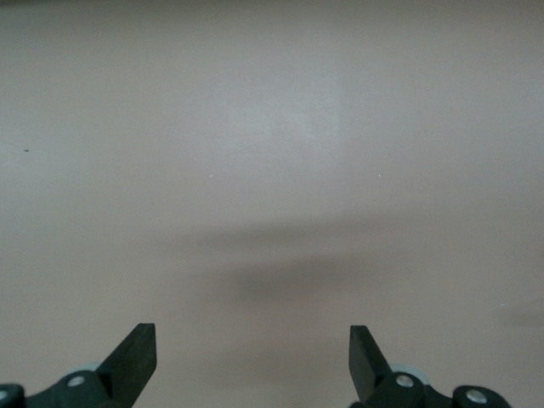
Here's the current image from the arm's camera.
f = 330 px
1. Distance of the spot at pixel (250, 327) from the lens? Use centimeters. Format: JSON
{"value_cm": 57.8}
2. Report the depth value at the spot at pixel (371, 303). Use centimeters. Format: JSON
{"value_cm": 56.3}
3. the spot at pixel (331, 274) further than 40 centimeters from cam
Format: JSON
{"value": true}
4. how far away is the spot at pixel (292, 388) from the camera in this shot
Use centimeters. Format: JSON
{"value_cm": 59.0}
5. Let me know whether the spot at pixel (110, 87) is farther from the camera than 30 centimeters. Format: JSON
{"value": true}
6. So is the spot at pixel (341, 360) further from the camera than 30 centimeters, would you say? Format: JSON
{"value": true}
7. i need the depth for the spot at pixel (388, 129)
Use centimeters. Format: JSON
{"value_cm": 52.4}
8. How long would a straight line from the spot at pixel (331, 274) to the spot at pixel (250, 327) be? Use centimeters. Format: JSON
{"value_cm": 17.2}
